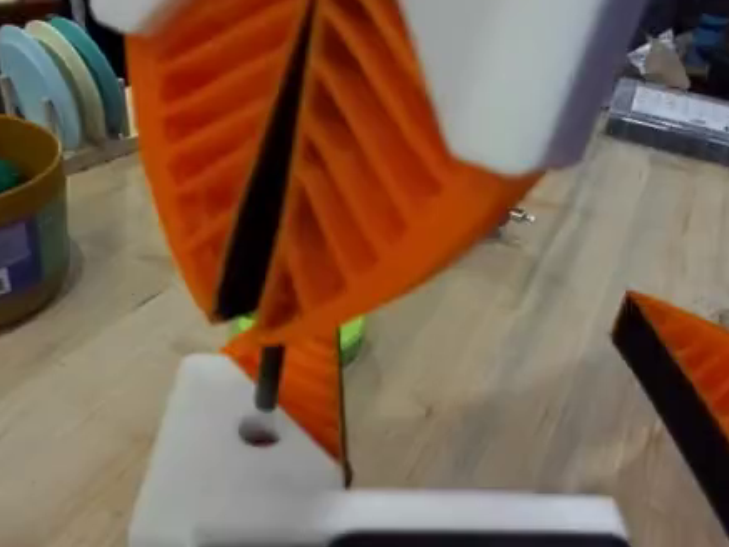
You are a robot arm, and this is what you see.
Q1. Which is farther from the spot the photo was taken from, the spot at (326, 170) or the white holder seen at (249, 484)? Use a full sentence.
A1. Of the spot at (326, 170) and the white holder seen at (249, 484), the camera is farther from the spot at (326, 170).

Q2. Which is farther from the spot the photo was taken from, the spot at (292, 99) or the spot at (337, 546)? Use a full sentence.
A2. Of the spot at (292, 99) and the spot at (337, 546), the camera is farther from the spot at (292, 99).

Q3. Which is farther from the spot the photo was taken from, the spot at (507, 346) or the thin dark screw seen at (269, 371)? Use a full sentence.
A3. Of the spot at (507, 346) and the thin dark screw seen at (269, 371), the camera is farther from the spot at (507, 346).

Q4. Find the distance between the spot at (104, 389) and the camera. Roughly is fine. Use a full sentence.
A4. The camera sees the spot at (104, 389) at a depth of 36 cm.

Q5. How far does the spot at (122, 396) lie from the point of view of this shot? Roughly is fine. Use a full sentence.
A5. Measured from the camera, the spot at (122, 396) is 36 cm away.

Q6. Say the depth of the spot at (679, 541). Roughly is fine. Use a full sentence.
A6. In camera coordinates, the spot at (679, 541) has a depth of 33 cm.

